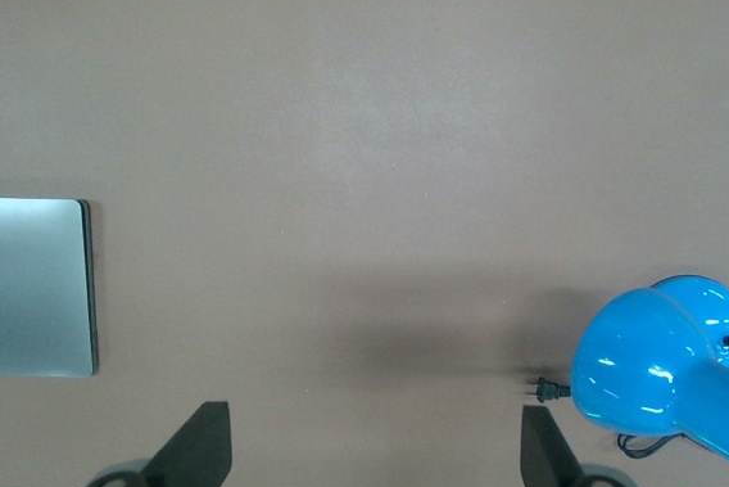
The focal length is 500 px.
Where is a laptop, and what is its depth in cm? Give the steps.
Location: (46, 278)
Edges: (48, 199), (48, 375)
Apparent size = 375 - 199 = 176 px
Physical size ≈ 21.1 cm
Depth = focal length × physical size / apparent size = 500 × 21.1 / 176 = 59.9 cm
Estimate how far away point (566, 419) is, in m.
0.595
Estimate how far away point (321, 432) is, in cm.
60.1
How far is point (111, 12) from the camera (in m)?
0.546
